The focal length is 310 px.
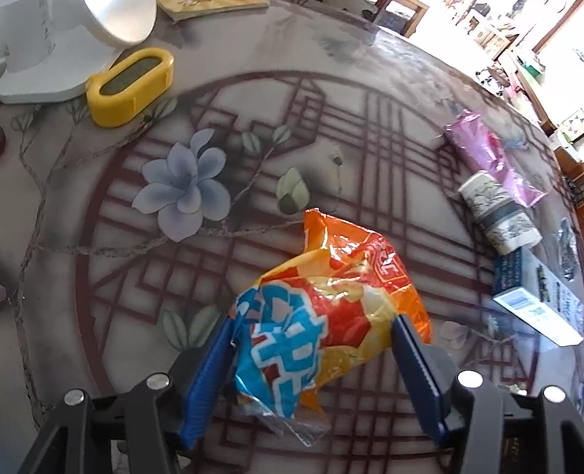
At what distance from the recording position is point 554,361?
0.764 ft

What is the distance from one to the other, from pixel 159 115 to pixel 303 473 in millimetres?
282

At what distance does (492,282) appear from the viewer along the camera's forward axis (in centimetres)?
25.0

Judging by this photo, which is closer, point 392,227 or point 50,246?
point 50,246

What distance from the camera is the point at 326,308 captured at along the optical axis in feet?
0.364

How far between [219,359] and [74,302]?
12.1cm

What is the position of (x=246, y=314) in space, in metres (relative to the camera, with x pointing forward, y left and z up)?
(0.116, 0.018, -0.030)

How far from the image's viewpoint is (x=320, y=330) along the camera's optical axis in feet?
0.354

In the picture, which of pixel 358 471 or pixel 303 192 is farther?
pixel 303 192

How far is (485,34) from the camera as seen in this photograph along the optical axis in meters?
2.987

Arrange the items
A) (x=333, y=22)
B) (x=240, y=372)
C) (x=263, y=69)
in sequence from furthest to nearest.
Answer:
(x=333, y=22), (x=263, y=69), (x=240, y=372)

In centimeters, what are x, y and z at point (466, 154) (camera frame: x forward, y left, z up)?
(30.2, -19.8, 9.6)

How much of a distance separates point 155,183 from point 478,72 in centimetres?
353.0

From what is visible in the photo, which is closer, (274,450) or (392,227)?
(274,450)

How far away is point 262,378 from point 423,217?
21.3cm

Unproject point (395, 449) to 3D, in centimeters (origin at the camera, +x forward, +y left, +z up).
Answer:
(16.3, -6.7, -14.4)

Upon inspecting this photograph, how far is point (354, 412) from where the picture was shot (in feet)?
0.556

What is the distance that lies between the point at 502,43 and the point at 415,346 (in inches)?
191.95

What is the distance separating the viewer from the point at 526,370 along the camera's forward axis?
8.56 inches

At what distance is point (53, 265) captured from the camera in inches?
6.12

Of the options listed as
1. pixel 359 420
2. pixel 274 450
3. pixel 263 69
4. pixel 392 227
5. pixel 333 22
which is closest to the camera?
pixel 274 450

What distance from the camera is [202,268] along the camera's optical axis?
185 mm

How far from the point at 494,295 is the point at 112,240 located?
0.316m
